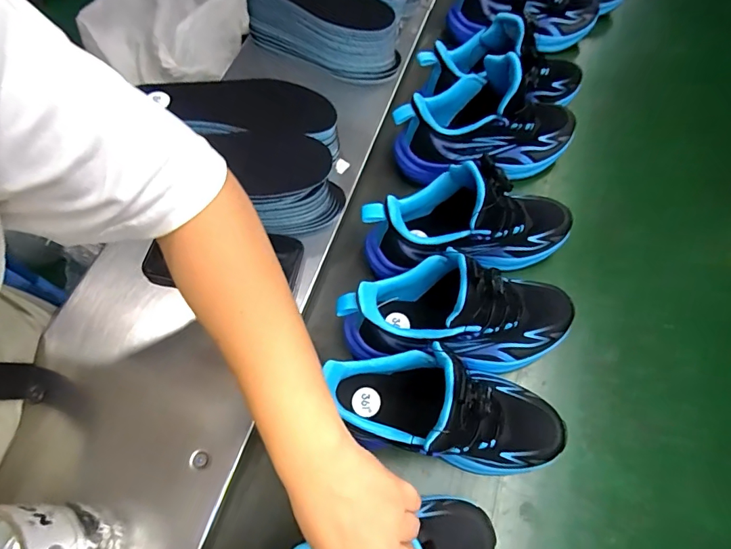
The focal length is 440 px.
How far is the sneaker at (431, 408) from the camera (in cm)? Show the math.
Edge pixels: (323, 371), (567, 436)
Physical span parallel to the image plane ≈ 21.9 cm
Apparent span = √((567 − 323)² + (436 − 371)²) = 253 px
Depth = focal length × physical span ÷ apparent span = 440 × 21.9 ÷ 253 = 38.1 cm
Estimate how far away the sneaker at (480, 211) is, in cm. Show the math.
Edge pixels: (364, 223), (569, 209)
Physical span parallel to the image plane ≈ 22.7 cm
Apparent span = √((569 − 364)² + (223 − 209)²) = 205 px
Depth = focal length × physical span ÷ apparent span = 440 × 22.7 ÷ 205 = 48.7 cm
